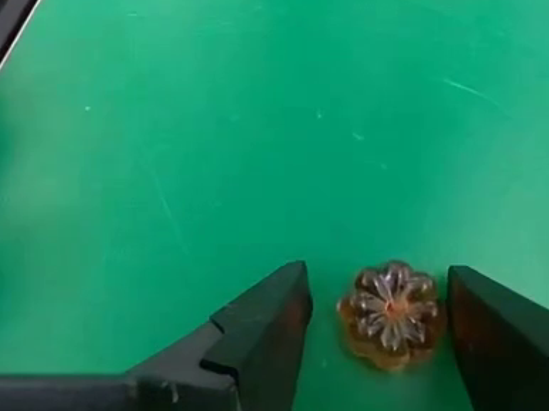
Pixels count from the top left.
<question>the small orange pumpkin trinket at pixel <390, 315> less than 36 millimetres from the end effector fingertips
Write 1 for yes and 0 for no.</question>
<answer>1</answer>
